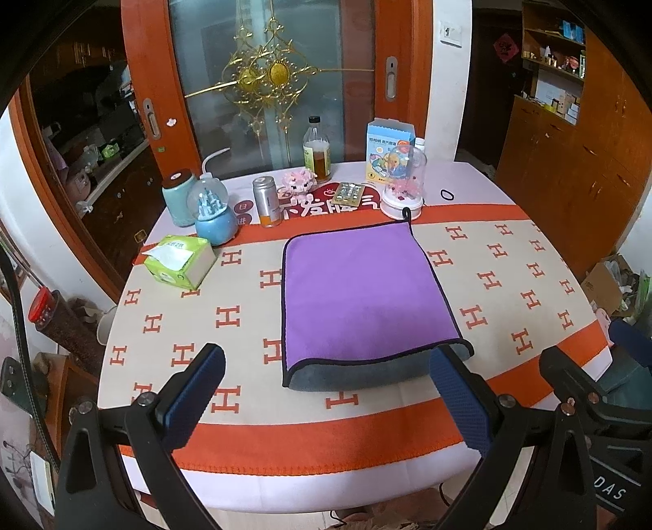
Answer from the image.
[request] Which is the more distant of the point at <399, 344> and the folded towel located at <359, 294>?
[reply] The folded towel located at <359, 294>.
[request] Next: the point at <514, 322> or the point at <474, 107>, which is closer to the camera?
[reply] The point at <514, 322>.
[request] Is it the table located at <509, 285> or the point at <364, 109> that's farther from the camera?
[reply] The point at <364, 109>.
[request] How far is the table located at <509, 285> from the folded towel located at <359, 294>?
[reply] 335 mm.
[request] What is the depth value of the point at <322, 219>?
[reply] 583 mm.
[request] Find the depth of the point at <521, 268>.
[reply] 459 mm.
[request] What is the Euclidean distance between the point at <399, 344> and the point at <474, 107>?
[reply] 3436 mm.
